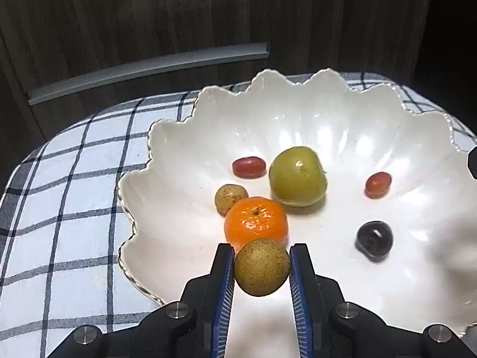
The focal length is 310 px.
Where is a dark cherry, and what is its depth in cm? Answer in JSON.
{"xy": [374, 237], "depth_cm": 20.9}
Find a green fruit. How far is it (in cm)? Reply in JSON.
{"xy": [296, 175], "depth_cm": 22.8}
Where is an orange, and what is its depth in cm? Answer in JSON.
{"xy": [252, 219], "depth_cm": 20.6}
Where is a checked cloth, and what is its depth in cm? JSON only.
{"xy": [49, 275], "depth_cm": 20.7}
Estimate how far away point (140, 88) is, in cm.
63.5
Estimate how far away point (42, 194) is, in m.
0.268
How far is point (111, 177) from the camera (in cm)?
28.8
